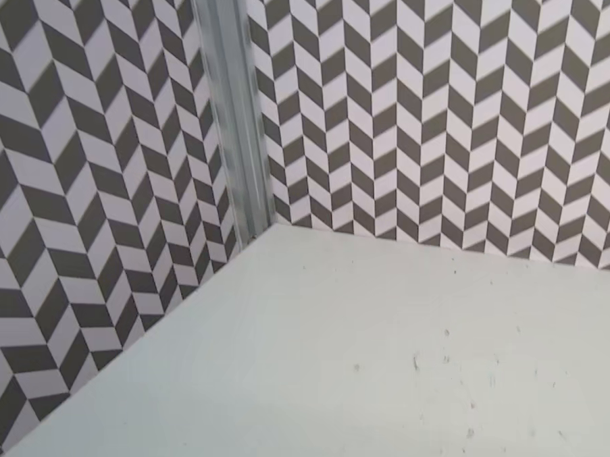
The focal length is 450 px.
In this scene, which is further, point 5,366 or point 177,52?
point 177,52

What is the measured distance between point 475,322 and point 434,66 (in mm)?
234

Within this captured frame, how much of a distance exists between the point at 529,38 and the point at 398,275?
0.234m

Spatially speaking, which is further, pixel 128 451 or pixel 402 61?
pixel 402 61

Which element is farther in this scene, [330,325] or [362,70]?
[362,70]

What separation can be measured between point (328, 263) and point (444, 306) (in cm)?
12.4

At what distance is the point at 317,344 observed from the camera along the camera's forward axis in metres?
0.341

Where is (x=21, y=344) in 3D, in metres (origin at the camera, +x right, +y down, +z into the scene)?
(-0.172, 0.072, 0.341)

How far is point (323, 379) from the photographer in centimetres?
30.8

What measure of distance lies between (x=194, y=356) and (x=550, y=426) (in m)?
0.248

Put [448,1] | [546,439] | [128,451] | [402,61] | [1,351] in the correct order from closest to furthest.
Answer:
[546,439]
[128,451]
[1,351]
[448,1]
[402,61]

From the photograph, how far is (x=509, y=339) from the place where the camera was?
0.319 m

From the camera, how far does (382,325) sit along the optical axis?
13.96 inches

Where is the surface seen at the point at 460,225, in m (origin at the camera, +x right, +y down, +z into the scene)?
(0.171, -0.004, 0.474)

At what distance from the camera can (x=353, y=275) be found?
42.2cm

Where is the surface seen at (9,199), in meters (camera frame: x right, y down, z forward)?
(-0.167, -0.013, 0.331)

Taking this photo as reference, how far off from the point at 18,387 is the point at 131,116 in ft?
0.641

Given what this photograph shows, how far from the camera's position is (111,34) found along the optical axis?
392mm

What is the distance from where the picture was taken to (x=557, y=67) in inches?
15.24

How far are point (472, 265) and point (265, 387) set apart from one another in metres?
0.225

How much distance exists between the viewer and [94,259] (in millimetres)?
385

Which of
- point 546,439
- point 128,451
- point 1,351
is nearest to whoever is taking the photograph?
point 546,439

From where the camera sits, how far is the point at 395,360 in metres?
0.316
